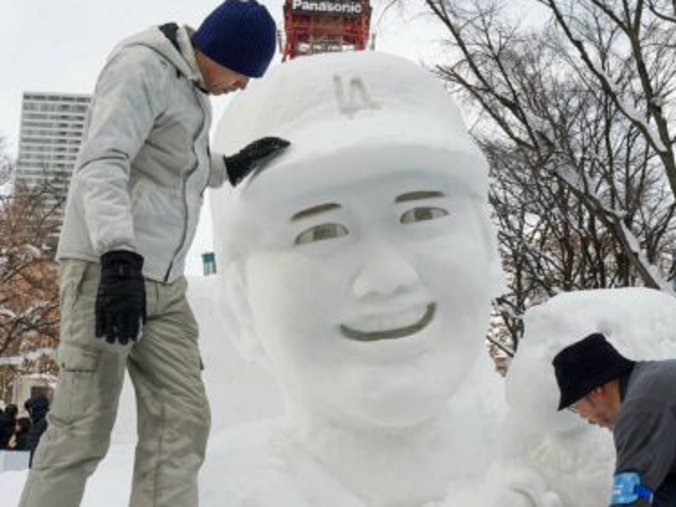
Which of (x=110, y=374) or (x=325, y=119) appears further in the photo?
(x=325, y=119)

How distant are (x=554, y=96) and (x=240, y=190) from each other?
30.8 feet

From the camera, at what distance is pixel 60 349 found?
2.64 m

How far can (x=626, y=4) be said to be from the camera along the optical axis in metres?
10.0

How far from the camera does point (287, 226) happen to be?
3.30m

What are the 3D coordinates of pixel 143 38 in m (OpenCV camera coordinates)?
(-0.58, -0.64, 2.89)

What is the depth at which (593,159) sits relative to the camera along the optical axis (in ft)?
39.4

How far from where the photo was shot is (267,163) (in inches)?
129

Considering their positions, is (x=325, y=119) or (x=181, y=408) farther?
(x=325, y=119)

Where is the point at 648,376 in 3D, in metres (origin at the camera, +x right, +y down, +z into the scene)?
(0.83, 0.33, 2.47)

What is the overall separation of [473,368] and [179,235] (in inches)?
64.2

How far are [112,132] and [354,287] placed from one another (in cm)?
100

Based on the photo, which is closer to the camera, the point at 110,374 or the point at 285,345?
the point at 110,374

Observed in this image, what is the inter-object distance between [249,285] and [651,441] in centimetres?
169

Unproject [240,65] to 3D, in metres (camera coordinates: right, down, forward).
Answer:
(-0.29, -0.57, 2.93)

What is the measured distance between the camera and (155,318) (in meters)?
2.80

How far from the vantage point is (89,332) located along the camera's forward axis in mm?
2644

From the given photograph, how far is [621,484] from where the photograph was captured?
2.33 meters

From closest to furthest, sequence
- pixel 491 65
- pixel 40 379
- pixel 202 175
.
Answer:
pixel 202 175, pixel 491 65, pixel 40 379

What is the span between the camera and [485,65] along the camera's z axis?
34.9 feet

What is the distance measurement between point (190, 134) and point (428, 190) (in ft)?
2.87

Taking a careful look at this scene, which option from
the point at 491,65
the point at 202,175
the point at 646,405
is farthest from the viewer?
the point at 491,65

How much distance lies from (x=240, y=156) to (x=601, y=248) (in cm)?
984
